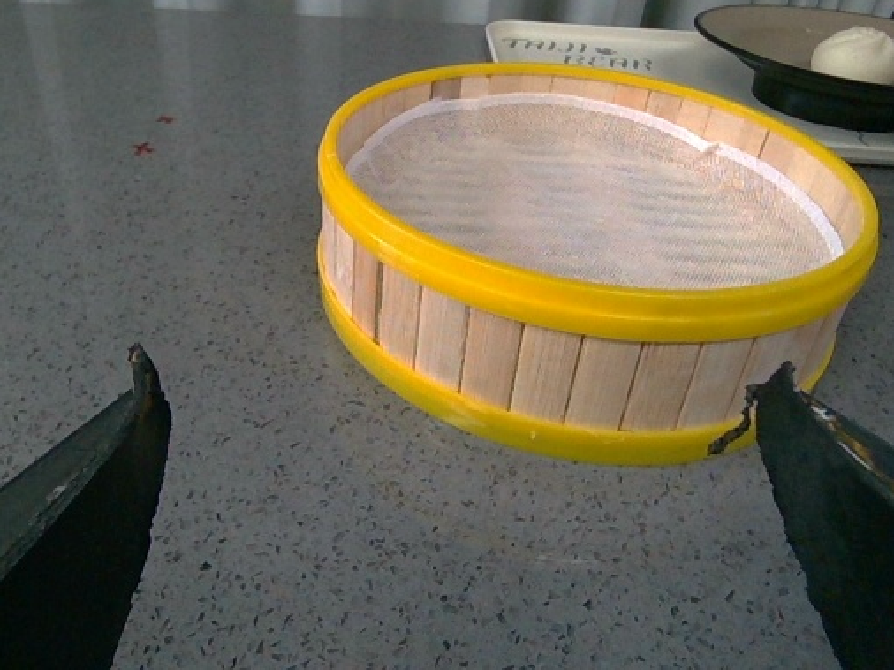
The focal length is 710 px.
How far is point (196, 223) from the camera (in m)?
0.357
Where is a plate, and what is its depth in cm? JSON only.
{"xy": [772, 38], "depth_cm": 55.8}
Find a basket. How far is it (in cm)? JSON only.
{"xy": [564, 365], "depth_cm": 21.7}
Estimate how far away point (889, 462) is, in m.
0.079
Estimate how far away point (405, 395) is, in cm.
25.3
